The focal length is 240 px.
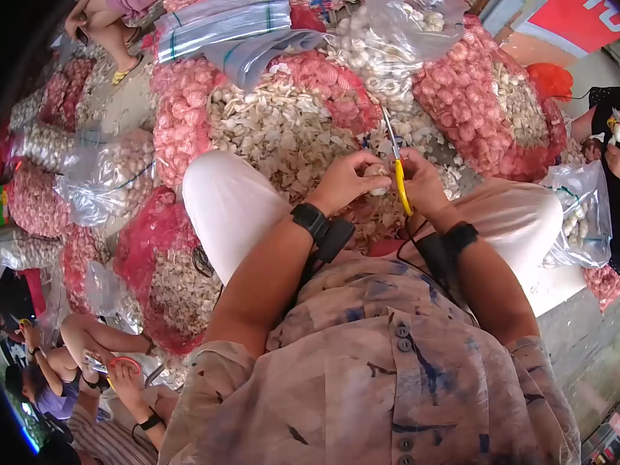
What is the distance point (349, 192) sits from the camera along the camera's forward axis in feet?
1.198

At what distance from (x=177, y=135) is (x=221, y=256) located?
431 mm

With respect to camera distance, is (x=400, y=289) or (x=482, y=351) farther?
(x=400, y=289)

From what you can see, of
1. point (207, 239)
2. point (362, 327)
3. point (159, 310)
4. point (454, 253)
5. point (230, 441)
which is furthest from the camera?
point (159, 310)

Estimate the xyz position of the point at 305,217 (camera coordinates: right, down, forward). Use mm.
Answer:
(-7, -22, 348)

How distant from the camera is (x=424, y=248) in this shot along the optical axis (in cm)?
33.5

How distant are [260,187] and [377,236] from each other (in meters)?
0.357

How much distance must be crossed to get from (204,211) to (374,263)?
0.906 feet

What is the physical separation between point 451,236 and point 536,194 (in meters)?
0.205

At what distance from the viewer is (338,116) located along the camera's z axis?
24.81 inches

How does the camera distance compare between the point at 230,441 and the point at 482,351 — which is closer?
the point at 230,441

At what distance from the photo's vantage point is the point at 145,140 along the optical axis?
0.678 meters

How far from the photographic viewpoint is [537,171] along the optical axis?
57.9 centimetres

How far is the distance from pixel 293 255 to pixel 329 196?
105 mm

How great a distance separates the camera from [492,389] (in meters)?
0.113

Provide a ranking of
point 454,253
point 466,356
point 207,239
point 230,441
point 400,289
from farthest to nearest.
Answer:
point 207,239 → point 454,253 → point 400,289 → point 466,356 → point 230,441

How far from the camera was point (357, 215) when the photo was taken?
2.076ft

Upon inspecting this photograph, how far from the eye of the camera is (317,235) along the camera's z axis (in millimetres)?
362

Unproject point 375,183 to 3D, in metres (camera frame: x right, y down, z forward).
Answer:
(0.106, -0.081, 0.374)

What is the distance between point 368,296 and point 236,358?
0.160 metres

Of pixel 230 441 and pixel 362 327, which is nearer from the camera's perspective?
pixel 230 441

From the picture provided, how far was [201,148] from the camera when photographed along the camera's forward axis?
578 mm

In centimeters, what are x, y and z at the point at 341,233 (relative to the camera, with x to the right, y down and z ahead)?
(4.7, 0.2, 35.7)
